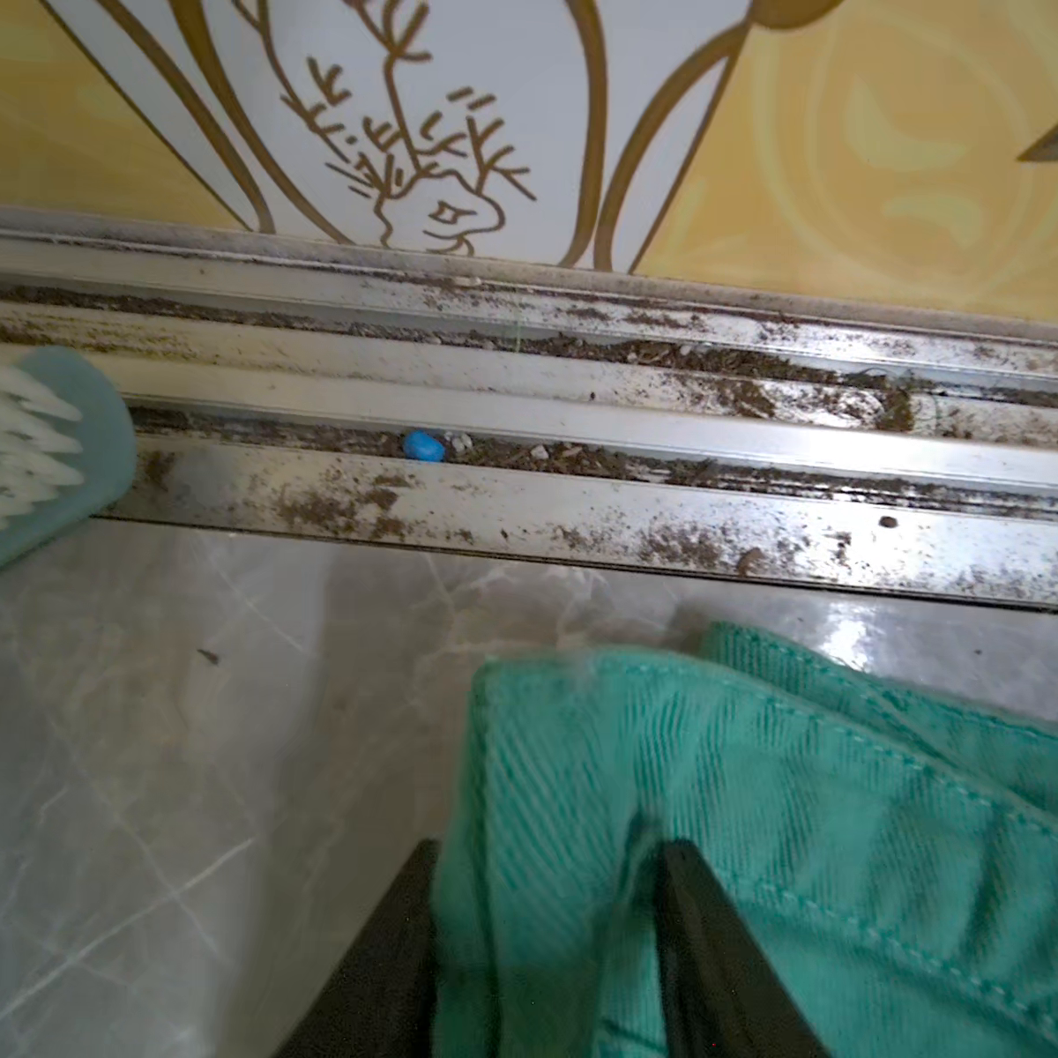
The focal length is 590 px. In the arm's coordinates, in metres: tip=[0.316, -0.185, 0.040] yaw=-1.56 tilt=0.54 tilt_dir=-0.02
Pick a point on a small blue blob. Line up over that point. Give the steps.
Small blue blob: pixel (425, 445)
Spot straight below the gripper: (535, 793)
Offset right in the image ~ -0.028 m
Offset up in the image ~ 0.076 m
Image right, in the arm's axes = (cos(yaw), sin(yaw)) = (cos(-1.56), sin(-1.56)) = (0.011, -1.000)
Image up, in the arm's axes = (-sin(yaw), cos(yaw)) = (1.000, 0.011)
Move = offset right * image right + offset up * image up = -0.028 * (0.011, -1.000) + 0.076 * (1.000, 0.011) = (0.076, 0.029) m
Goal = tip + move = (0.316, -0.185) + (0.076, 0.029) = (0.392, -0.156) m
Distance to move = sqrt(0.076**2 + 0.029**2) = 0.081 m
Lined up to begin with (within 0.02 m)? 0.081 >= 0.02, so no
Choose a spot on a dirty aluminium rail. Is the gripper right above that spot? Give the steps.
Dirty aluminium rail: pixel (598, 523)
Spot straight below the gripper: (535, 793)
Offset right in the image ~ 0.017 m
Offset up in the image ~ 0.058 m
Image right, in the arm's axes = (cos(yaw), sin(yaw)) = (cos(-1.56), sin(-1.56)) = (0.011, -1.000)
Image up, in the arm's axes = (-sin(yaw), cos(yaw)) = (1.000, 0.011)
Move = offset right * image right + offset up * image up = 0.017 * (0.011, -1.000) + 0.058 * (1.000, 0.011) = (0.058, -0.016) m
Goal = tip + move = (0.316, -0.185) + (0.058, -0.016) = (0.374, -0.201) m
Distance to move = sqrt(0.058**2 + (-0.016)**2) = 0.060 m
Lined up (within 0.02 m)? 0.060 >= 0.02, so no
